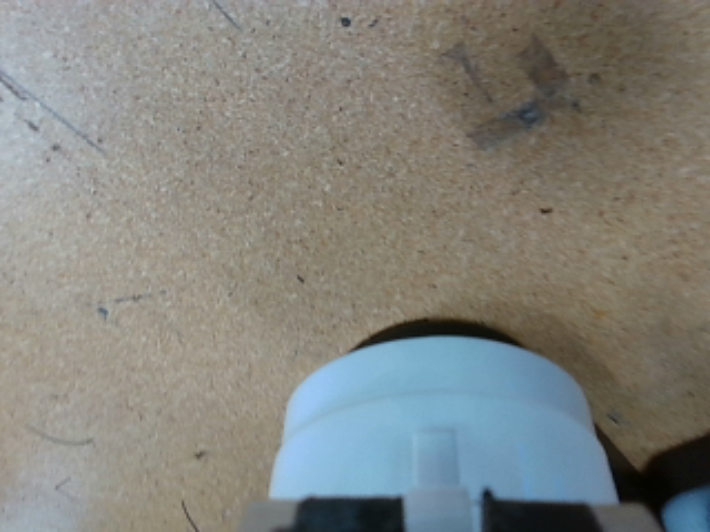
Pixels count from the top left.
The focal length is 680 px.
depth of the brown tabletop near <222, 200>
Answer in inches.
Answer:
Roughly 12.1 in.
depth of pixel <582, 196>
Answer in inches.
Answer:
Roughly 11.8 in.
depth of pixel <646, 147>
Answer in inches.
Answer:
Roughly 11.2 in.
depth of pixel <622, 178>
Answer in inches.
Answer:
Roughly 11.5 in.
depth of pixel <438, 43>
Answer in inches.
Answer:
Roughly 10.3 in.
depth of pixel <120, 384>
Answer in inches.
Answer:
Roughly 15.1 in.
